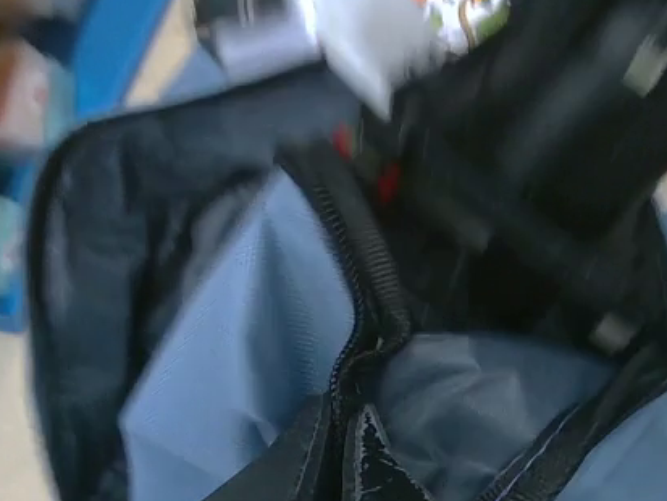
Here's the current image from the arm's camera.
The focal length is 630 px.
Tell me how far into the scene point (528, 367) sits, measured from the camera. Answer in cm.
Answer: 16.3 cm from the camera.
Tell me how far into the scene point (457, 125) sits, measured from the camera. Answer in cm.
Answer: 15.9 cm from the camera.
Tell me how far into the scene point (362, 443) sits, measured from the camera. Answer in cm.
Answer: 10.9 cm from the camera.
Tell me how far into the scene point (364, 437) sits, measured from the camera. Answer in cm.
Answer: 11.2 cm from the camera.
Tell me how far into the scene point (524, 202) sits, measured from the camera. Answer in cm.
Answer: 15.6 cm from the camera.
